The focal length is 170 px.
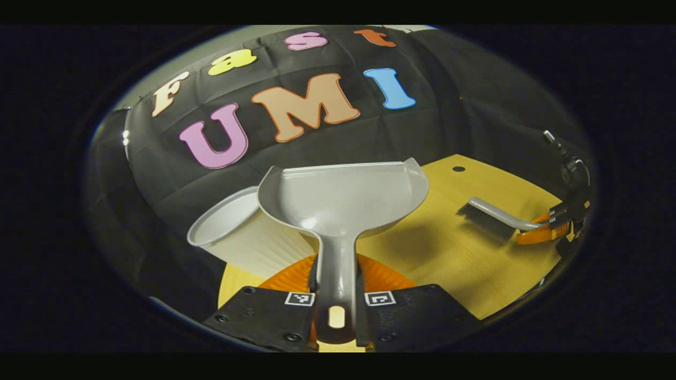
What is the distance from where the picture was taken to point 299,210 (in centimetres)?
19.1

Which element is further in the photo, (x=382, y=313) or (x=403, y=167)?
(x=403, y=167)

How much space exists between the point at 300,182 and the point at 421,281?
290 mm

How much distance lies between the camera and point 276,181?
0.700 feet

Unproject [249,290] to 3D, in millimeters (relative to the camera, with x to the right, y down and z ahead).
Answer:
(-47, 61, 67)

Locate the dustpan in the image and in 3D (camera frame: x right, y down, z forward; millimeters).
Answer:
[341, 197], at (4, 9, 197)

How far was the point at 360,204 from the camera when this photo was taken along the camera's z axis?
189 millimetres

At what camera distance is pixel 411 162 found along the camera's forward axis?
0.207 metres

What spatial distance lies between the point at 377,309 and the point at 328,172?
7.42 inches

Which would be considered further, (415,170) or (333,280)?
(415,170)

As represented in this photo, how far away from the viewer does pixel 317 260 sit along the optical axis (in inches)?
4.51

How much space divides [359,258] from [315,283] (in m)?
0.040

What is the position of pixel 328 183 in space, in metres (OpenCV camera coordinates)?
(-0.012, -0.009, 0.211)

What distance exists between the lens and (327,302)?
85 mm

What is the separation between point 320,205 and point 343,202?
2.6 centimetres

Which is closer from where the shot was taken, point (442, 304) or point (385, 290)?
point (442, 304)

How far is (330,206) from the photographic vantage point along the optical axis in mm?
191

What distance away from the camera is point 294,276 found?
0.095 metres
